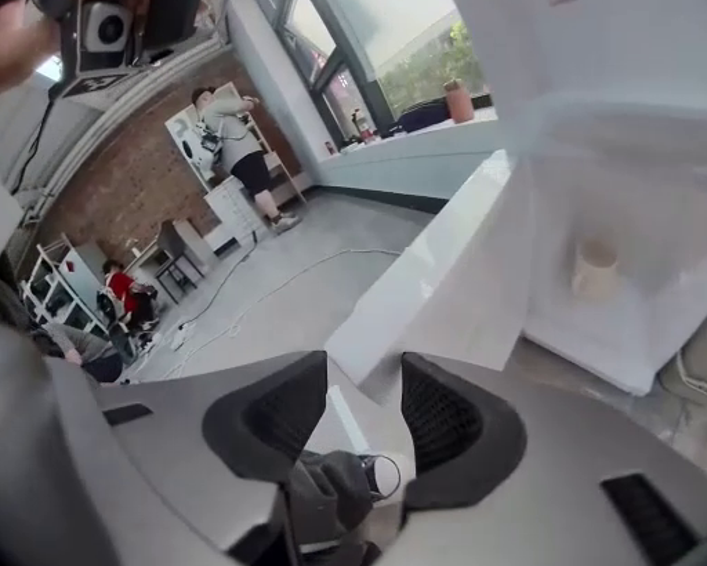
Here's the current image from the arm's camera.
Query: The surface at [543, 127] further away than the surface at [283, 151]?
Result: no
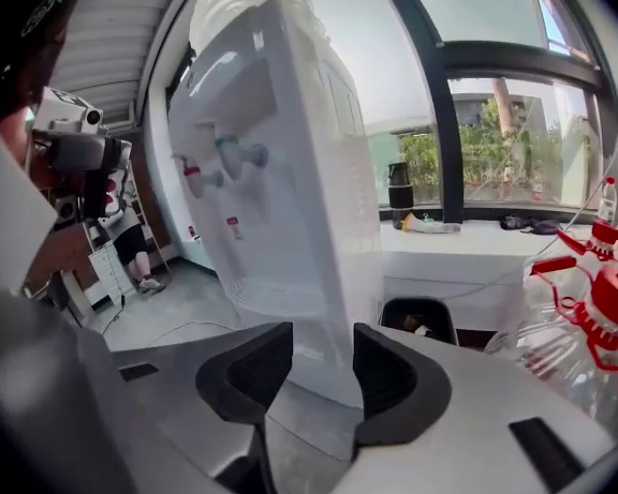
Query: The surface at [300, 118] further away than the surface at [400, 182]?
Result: no
